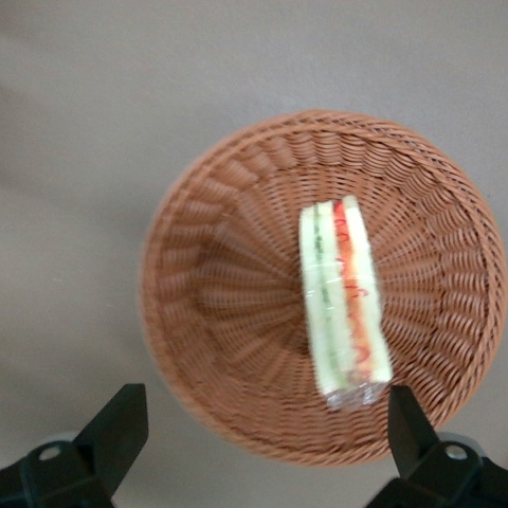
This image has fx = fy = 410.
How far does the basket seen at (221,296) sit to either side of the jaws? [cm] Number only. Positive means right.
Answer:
-5.9
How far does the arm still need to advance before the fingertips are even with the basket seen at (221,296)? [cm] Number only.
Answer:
21.2
